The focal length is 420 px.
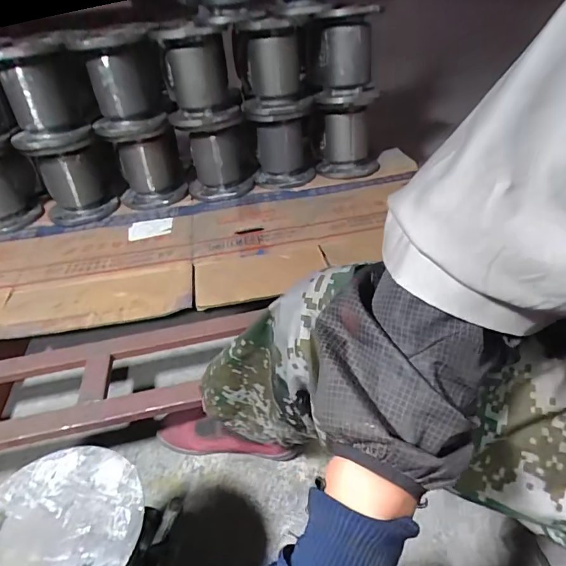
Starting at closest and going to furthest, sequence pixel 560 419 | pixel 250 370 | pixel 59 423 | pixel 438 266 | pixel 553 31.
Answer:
pixel 553 31
pixel 438 266
pixel 560 419
pixel 250 370
pixel 59 423

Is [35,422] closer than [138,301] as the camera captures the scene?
Yes

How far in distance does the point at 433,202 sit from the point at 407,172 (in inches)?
40.85

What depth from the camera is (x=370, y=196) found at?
108.7 centimetres

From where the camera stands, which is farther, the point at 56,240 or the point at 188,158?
the point at 188,158

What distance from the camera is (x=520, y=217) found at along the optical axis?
208 millimetres

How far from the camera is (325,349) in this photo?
25.6 cm

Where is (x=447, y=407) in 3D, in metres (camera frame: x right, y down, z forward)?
(0.091, 0.068, 0.232)

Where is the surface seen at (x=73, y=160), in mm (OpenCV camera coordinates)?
(-470, -276, 947)

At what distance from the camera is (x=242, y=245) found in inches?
36.72

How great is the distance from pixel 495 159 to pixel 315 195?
3.023 ft

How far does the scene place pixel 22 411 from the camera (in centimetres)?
77.9

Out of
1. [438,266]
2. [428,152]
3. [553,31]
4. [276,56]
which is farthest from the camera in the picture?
[428,152]

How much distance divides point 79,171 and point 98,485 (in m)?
0.767

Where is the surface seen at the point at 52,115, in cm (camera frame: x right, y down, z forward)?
(-51.8, -37.6, 94.8)

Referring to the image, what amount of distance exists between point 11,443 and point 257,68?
888mm

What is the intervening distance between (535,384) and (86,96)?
1.056m

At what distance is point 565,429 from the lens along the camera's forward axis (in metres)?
0.301

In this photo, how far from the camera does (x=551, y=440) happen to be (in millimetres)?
307

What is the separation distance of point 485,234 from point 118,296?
2.420 ft

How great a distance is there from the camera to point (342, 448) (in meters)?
0.244

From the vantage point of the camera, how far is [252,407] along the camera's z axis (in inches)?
20.47

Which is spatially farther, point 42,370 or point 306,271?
point 306,271
